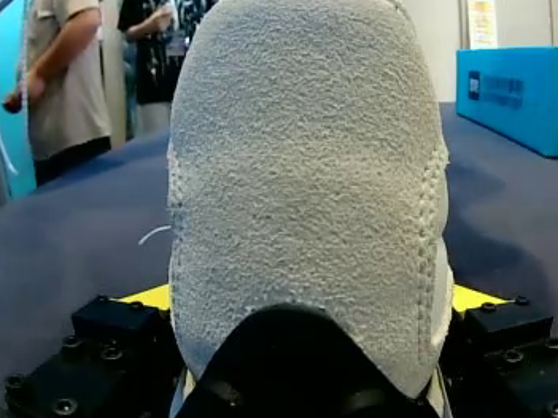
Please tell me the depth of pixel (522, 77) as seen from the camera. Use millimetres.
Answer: 348
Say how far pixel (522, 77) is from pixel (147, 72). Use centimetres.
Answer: 142.7
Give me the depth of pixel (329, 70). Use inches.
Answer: 2.8
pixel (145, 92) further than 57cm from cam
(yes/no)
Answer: Yes.
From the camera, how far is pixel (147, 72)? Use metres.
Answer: 1.334
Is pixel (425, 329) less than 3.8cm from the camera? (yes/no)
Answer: No.
